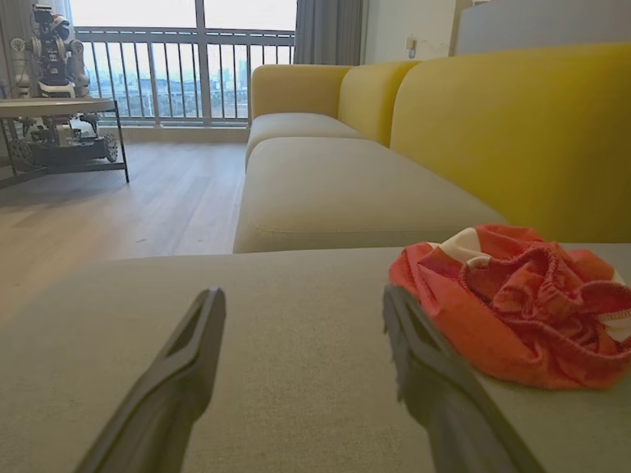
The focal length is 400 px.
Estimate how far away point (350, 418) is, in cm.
28.1
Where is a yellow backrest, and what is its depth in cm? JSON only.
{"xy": [573, 130], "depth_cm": 71.6}
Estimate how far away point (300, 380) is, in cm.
31.1
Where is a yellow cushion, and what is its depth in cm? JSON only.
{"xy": [372, 81], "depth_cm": 199.8}
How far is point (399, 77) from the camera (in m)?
1.742
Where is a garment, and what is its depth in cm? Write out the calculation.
Position in the image: (532, 306)
Edge pixels: (493, 376), (545, 242)
Apparent size = sqrt((545 - 493)**2 + (376 - 242)**2) = 144 px
Real size ~ 11.5 cm
Distance = focal length * real size / apparent size = 400 * 11.5 / 144 = 31.9 cm
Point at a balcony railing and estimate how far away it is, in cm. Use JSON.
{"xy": [175, 71], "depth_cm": 377.4}
